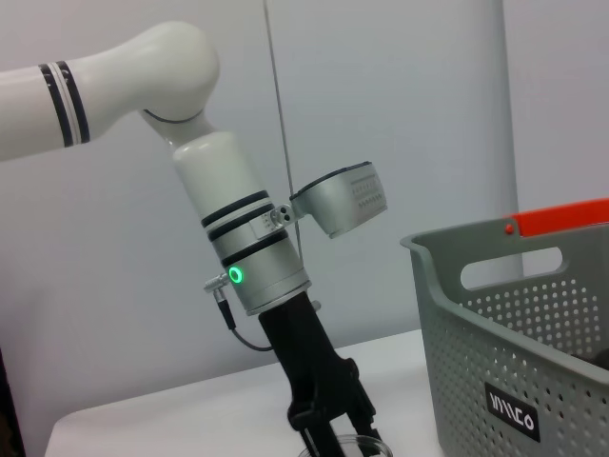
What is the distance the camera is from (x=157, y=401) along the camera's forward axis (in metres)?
0.722

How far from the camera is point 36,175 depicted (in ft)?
2.369

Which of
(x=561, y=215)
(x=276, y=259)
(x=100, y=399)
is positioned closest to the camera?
(x=276, y=259)

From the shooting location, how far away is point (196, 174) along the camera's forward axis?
0.445 m

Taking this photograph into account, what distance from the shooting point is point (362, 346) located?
806 millimetres

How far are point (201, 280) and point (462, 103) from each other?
459 millimetres

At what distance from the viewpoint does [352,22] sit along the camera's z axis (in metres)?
0.795

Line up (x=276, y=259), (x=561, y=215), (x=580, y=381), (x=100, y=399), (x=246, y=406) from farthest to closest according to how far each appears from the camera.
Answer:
(x=100, y=399) → (x=246, y=406) → (x=561, y=215) → (x=276, y=259) → (x=580, y=381)

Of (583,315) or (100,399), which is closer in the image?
(583,315)

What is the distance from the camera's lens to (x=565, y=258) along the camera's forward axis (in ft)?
1.855

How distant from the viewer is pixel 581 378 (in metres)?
0.293

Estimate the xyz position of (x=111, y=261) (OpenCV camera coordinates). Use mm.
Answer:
(-259, 39, 758)

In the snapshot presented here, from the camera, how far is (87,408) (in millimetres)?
733

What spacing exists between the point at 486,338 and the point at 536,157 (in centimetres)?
50.6

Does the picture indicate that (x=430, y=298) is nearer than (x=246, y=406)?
Yes

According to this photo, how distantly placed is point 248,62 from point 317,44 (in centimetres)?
9.8

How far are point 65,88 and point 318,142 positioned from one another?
1.464ft

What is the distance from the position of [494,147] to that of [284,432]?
0.534m

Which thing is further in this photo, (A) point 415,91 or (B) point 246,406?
(A) point 415,91

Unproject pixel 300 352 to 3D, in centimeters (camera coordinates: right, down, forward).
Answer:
(-0.8, 9.3, 44.3)

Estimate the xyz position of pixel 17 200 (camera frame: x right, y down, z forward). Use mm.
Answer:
(-362, -38, 720)

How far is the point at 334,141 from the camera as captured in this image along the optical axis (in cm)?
81.7

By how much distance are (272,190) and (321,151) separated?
8.8cm
